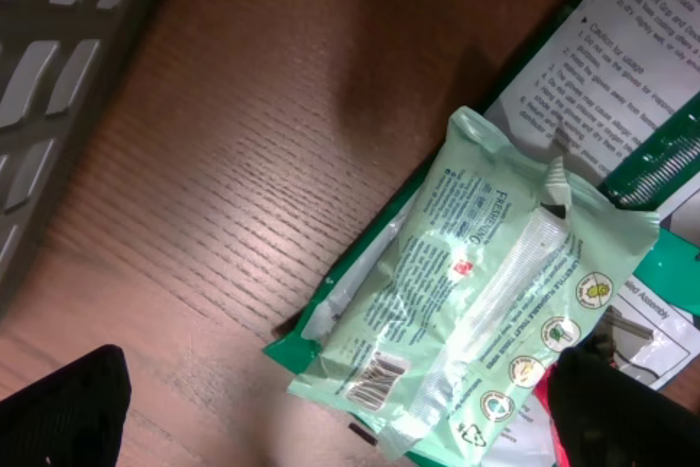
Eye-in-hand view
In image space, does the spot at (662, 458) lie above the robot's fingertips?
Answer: No.
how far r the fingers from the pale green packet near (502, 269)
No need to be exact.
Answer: ~0.09 metres.
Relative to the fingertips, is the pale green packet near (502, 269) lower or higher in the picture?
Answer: Higher.
